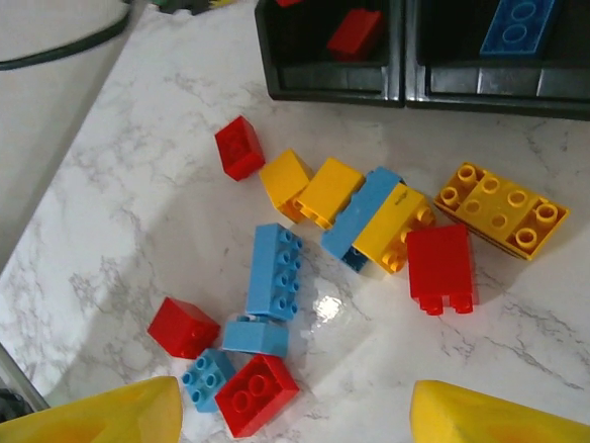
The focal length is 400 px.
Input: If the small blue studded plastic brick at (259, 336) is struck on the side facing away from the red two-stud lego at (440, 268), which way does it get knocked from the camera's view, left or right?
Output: right
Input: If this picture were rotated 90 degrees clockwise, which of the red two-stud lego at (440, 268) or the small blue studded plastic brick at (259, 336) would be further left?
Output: the small blue studded plastic brick
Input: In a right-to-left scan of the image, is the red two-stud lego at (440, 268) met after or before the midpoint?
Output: before
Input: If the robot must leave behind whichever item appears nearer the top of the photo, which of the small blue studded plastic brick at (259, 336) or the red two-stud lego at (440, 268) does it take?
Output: the small blue studded plastic brick
